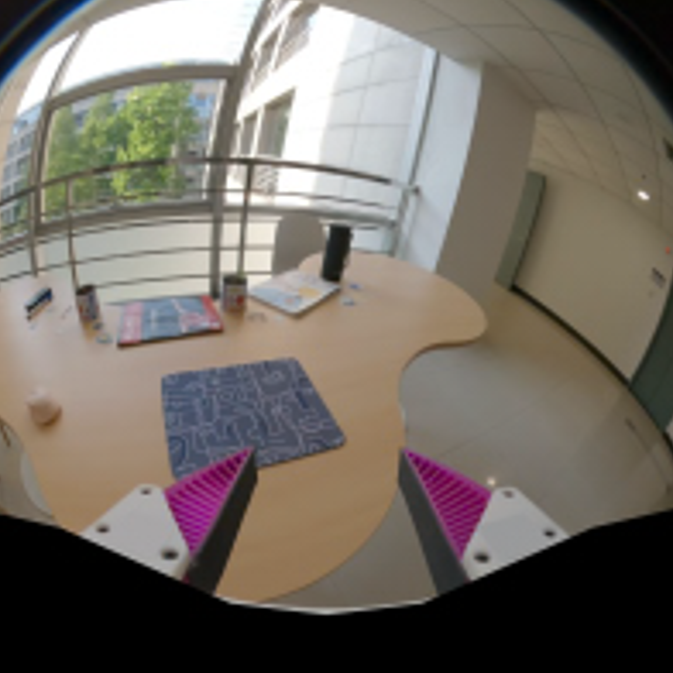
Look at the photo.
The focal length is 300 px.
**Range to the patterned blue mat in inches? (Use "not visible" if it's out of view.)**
Roughly 20.8in.

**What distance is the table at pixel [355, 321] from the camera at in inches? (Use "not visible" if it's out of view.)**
I'd estimate 34.7in.

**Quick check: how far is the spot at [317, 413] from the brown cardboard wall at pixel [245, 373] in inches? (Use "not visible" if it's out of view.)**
not visible

